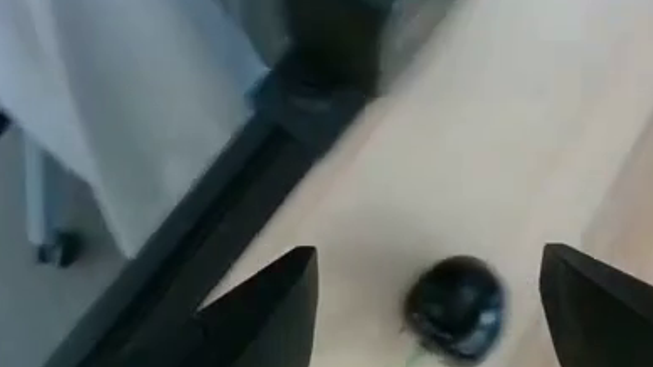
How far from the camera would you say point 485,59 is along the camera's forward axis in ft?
0.49

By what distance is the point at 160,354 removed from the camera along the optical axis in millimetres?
66

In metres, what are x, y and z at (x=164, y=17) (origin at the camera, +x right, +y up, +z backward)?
(-0.042, 0.044, -0.149)

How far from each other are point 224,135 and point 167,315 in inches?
1.83

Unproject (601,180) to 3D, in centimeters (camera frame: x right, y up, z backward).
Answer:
(7.6, 0.1, -14.3)

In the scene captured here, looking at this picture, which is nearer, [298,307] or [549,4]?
[298,307]

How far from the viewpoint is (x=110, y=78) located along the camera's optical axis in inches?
5.88

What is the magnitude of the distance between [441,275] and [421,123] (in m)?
0.04

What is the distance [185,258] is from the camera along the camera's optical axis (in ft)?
0.46

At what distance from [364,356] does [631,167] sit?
0.09 m

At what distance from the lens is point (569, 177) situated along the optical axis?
0.14 m

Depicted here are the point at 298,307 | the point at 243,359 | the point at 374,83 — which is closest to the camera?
the point at 243,359

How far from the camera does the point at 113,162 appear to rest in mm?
147

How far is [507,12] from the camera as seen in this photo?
0.15 meters

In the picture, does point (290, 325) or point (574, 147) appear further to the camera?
point (574, 147)

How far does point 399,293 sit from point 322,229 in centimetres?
2.5

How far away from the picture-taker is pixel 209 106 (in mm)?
146

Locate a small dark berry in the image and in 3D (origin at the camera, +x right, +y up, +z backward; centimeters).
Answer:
[458, 310], at (3.2, -3.1, -13.1)
